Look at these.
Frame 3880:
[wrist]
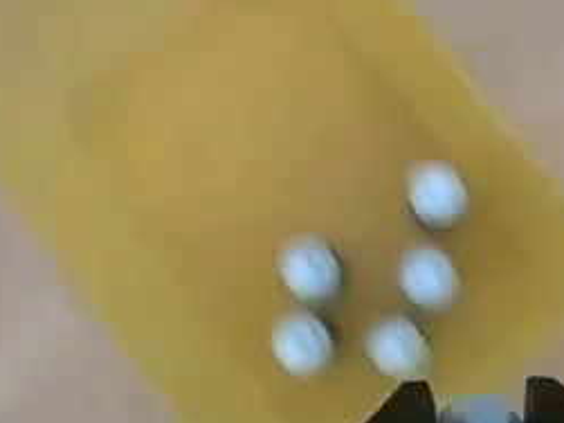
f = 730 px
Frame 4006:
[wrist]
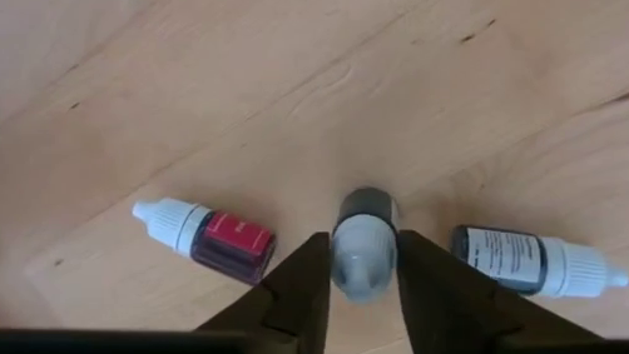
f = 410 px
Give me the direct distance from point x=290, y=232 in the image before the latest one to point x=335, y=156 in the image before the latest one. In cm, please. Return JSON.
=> {"estimate_cm": 3.4}
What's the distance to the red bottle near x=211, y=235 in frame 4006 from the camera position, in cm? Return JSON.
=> {"estimate_cm": 13.1}
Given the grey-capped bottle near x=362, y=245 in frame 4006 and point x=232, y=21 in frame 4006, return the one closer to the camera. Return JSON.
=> {"estimate": "grey-capped bottle near x=362, y=245 in frame 4006"}
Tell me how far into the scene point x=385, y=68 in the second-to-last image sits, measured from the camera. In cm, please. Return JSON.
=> {"estimate_cm": 28.1}
